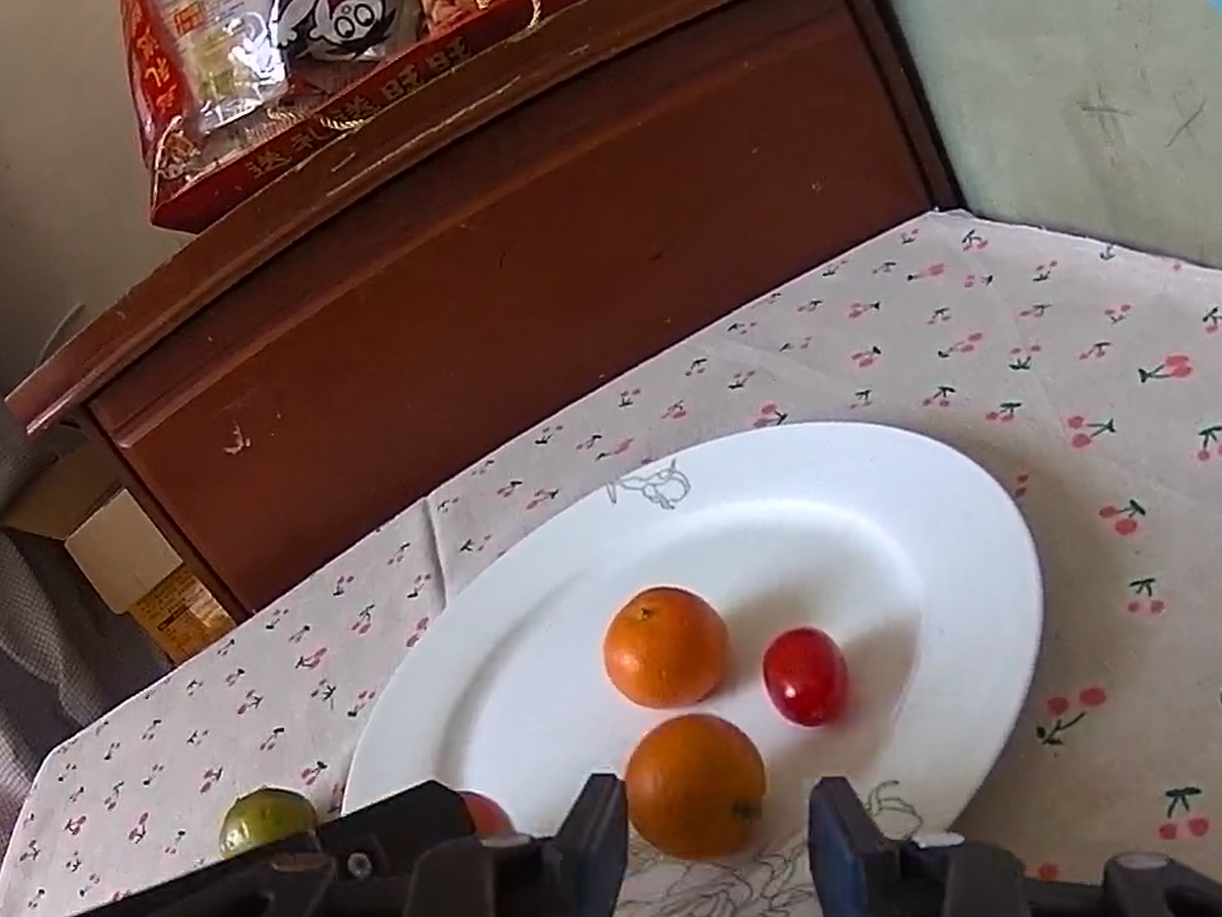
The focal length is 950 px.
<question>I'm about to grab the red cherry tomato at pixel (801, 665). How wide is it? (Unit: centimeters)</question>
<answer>~1.9 centimeters</answer>
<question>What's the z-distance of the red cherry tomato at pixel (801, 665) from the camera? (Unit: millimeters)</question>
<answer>~214 millimeters</answer>
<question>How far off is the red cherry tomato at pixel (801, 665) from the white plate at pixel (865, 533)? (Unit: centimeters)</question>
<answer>~6.3 centimeters</answer>
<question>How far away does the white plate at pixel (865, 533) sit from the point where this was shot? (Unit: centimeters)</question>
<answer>~26.3 centimeters</answer>
